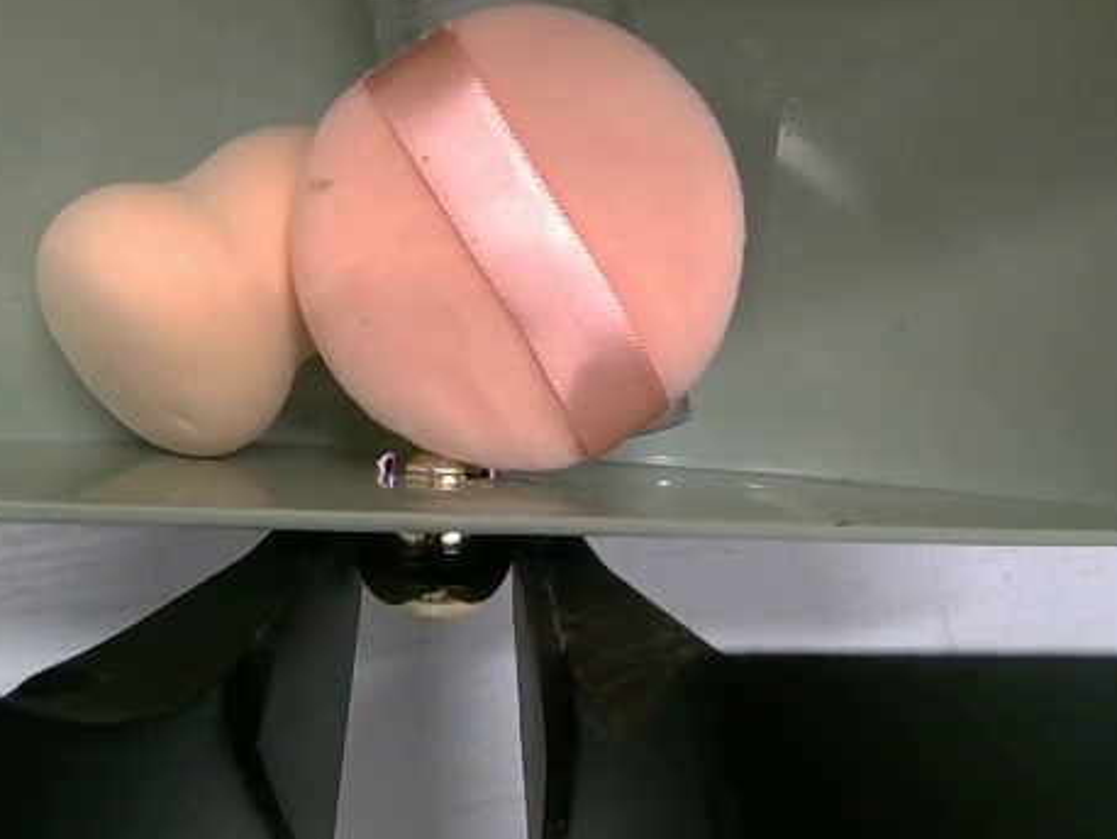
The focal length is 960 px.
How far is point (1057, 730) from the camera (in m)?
0.033
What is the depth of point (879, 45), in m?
0.181
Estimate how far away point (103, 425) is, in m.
0.161
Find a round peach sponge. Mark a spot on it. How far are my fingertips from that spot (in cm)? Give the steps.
Where the fingertips would meet: at (437, 507), depth ≈ 14.9 cm
Round peach sponge: at (406, 279), depth ≈ 12.2 cm
Ahead = object depth - fingertip depth = 12.2 - 14.9 = -2.7 cm
Right of the fingertips ≈ -0.3 cm
Down from the fingertips ≈ -3.2 cm
Straight-line distance = √(ahead² + right² + down²) = √((-2.7)² + (-0.3)² + (-3.2)²) = 4.2 cm
